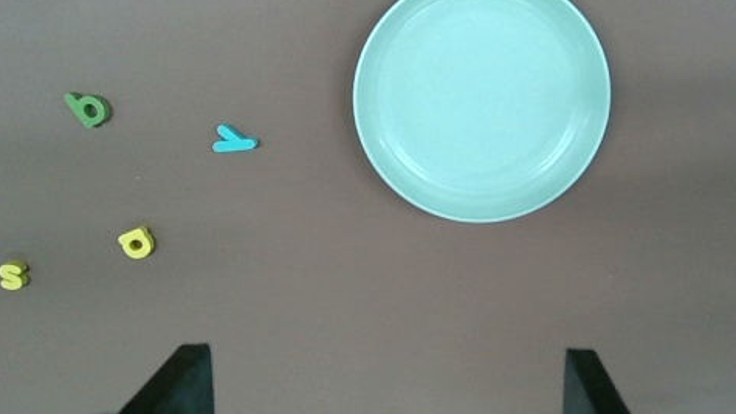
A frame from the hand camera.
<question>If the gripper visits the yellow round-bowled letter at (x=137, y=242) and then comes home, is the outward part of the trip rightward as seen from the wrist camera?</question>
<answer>No.</answer>
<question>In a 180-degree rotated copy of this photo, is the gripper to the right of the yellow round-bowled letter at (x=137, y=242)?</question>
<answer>No.</answer>
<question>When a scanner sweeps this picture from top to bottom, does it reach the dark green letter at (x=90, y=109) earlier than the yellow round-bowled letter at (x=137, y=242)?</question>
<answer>Yes.</answer>
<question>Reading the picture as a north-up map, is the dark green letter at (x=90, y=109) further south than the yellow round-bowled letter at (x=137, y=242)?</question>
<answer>No.</answer>
